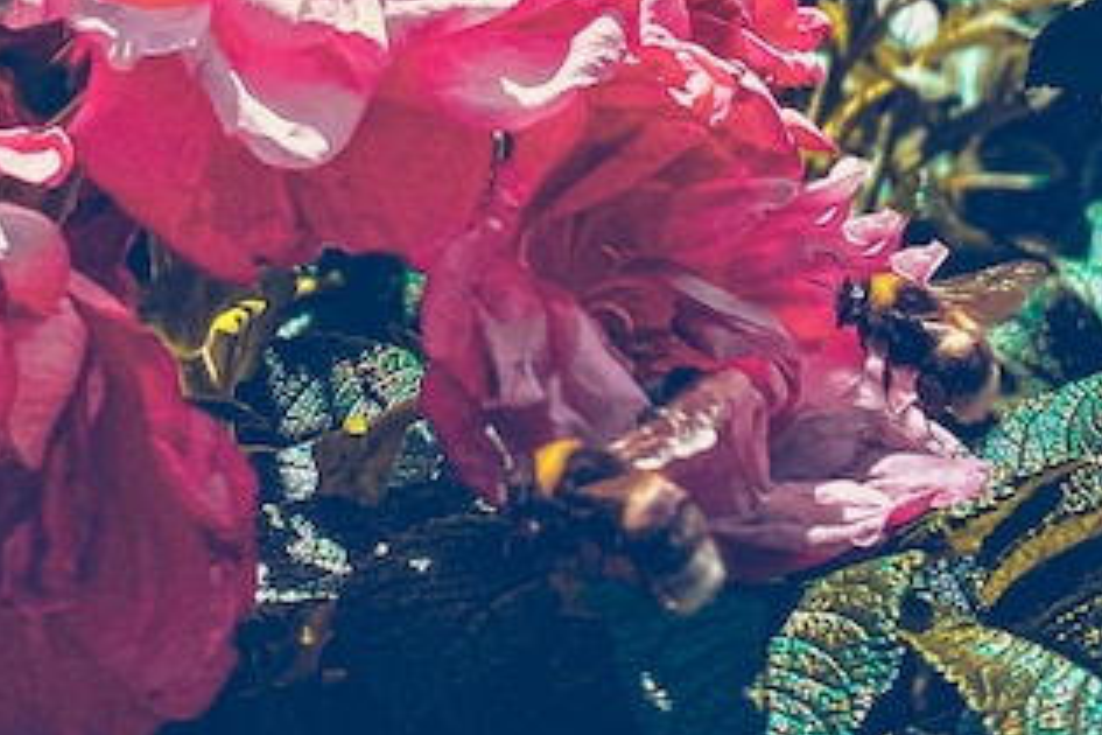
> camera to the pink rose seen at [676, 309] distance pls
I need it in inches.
About 17.0 inches.
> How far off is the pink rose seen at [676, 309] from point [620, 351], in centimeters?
About 0.7 centimeters.
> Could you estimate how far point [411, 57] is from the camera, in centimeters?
About 41.4 centimeters.
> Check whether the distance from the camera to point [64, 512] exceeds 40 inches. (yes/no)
No.
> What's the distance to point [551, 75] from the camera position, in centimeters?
About 41.0 centimeters.
